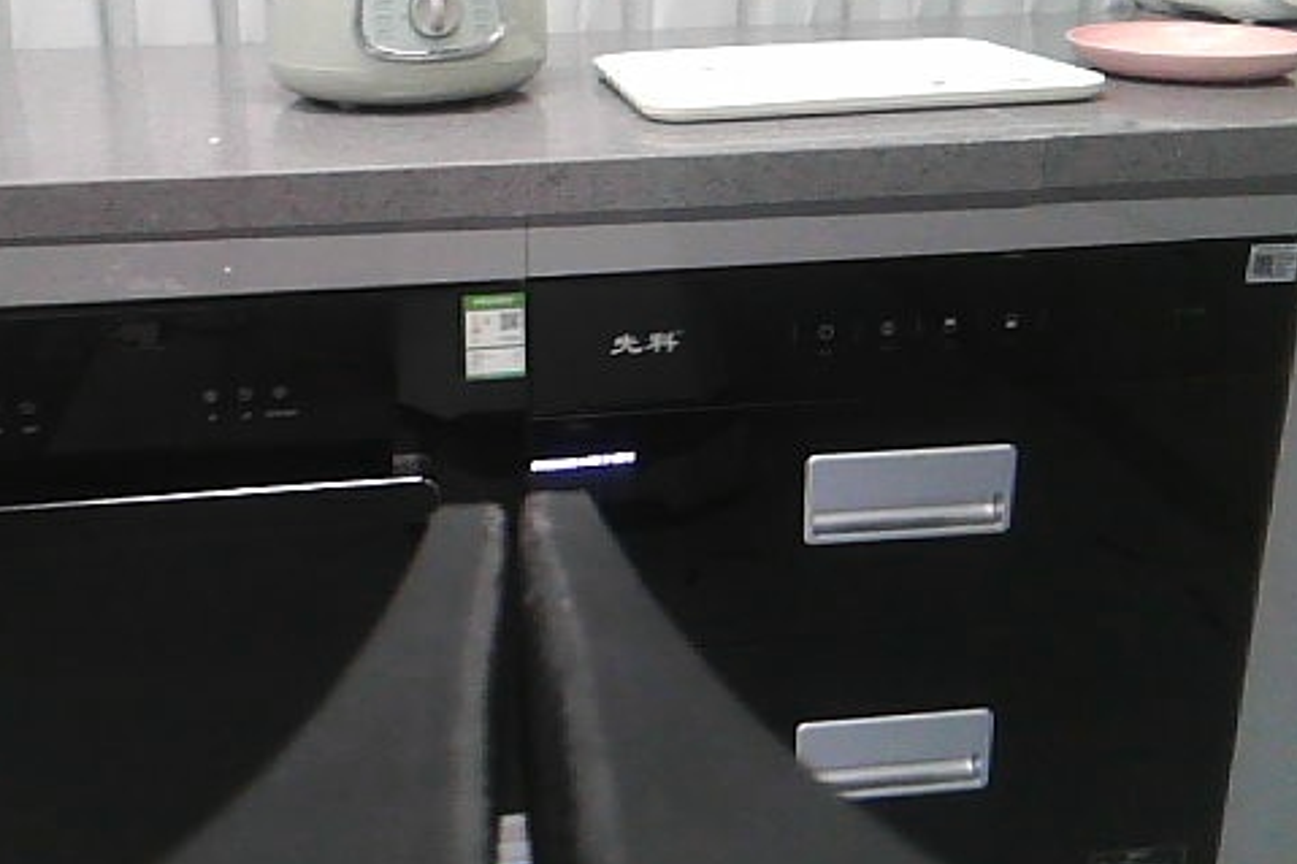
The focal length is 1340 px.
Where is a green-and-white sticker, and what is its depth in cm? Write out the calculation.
Pixel: (494, 320)
Edges: (494, 293), (494, 377)
Size in pixels = 377 − 293 = 84 px
Real size ≈ 6.3 cm
Depth = focal length × real size ÷ size in pixels = 1340 × 6.3 ÷ 84 = 100.5 cm
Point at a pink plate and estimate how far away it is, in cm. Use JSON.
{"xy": [1144, 50], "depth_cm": 118.2}
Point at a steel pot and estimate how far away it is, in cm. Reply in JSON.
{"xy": [399, 12], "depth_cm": 103.9}
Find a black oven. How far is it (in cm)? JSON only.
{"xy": [940, 499], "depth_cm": 103.9}
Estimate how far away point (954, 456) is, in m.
1.03
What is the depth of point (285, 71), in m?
1.10
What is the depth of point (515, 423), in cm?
98.8
